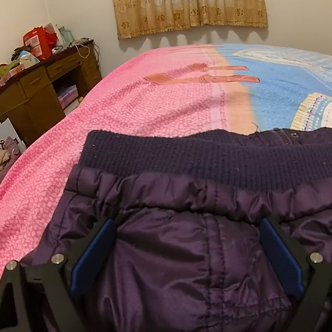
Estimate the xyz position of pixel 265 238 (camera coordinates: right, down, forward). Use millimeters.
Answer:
(59, 44, 95)

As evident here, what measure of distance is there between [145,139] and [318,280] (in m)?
0.146

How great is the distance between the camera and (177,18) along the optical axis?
126.7cm

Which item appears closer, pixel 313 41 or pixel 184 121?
pixel 184 121

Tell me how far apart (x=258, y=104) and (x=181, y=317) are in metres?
0.307

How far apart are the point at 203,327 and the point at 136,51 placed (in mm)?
1962

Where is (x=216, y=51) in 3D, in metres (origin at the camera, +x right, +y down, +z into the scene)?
(0.201, -0.488, 0.666)

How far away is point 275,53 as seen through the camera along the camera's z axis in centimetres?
58.7

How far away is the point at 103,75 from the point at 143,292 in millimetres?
2083

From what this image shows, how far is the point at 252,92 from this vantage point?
30.6 cm

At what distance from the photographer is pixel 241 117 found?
0.250m

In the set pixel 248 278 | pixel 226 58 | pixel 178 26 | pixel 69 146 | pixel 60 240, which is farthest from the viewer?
pixel 178 26

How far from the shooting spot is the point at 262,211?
0.108 m

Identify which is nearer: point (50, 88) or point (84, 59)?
point (50, 88)

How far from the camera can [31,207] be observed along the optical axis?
174mm

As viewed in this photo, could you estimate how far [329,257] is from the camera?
7.4 centimetres

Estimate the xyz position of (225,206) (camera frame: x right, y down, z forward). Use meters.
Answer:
(0.038, 0.026, 0.114)

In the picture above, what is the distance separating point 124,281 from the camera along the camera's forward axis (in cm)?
9.0

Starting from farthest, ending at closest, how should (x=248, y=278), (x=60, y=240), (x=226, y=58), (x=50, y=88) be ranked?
(x=50, y=88) → (x=226, y=58) → (x=60, y=240) → (x=248, y=278)

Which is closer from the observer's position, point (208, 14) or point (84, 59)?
point (208, 14)

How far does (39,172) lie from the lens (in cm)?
21.7

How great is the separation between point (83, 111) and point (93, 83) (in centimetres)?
156.1

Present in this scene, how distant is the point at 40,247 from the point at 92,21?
2054mm
